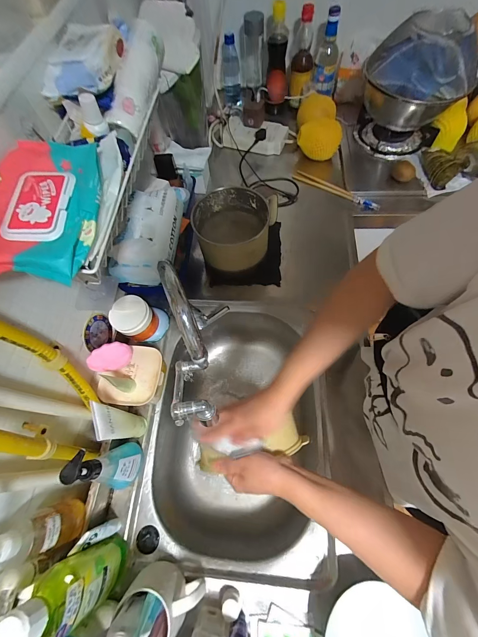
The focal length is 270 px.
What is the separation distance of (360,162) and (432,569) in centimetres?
94.8

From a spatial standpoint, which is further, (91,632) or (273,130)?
(273,130)

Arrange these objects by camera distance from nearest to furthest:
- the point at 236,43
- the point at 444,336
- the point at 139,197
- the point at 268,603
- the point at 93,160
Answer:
the point at 444,336
the point at 93,160
the point at 268,603
the point at 139,197
the point at 236,43

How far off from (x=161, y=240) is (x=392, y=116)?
72.7 cm

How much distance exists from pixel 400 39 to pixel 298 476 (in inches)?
39.95

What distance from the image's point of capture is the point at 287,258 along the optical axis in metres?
0.69

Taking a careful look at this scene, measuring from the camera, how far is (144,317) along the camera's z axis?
1.770 ft

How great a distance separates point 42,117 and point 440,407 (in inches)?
23.98

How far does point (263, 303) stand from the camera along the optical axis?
2.091ft

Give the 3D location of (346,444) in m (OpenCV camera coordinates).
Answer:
(0.219, 0.258, 0.553)

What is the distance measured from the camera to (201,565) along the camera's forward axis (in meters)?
0.45

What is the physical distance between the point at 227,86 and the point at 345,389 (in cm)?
109.1

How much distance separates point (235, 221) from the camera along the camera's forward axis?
66.7cm

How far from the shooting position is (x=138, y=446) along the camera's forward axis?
1.655 feet

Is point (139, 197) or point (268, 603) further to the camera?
point (139, 197)

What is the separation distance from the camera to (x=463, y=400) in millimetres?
230

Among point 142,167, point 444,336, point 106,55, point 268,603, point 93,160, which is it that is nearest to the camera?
point 444,336

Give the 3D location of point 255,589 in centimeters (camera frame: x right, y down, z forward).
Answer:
(2.6, 42.9, 42.9)

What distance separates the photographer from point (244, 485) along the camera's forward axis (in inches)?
13.96

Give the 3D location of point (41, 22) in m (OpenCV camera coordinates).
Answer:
(-0.288, -0.433, 0.396)

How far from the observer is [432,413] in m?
0.26

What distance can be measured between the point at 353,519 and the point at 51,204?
486 mm

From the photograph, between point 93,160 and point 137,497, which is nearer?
point 93,160
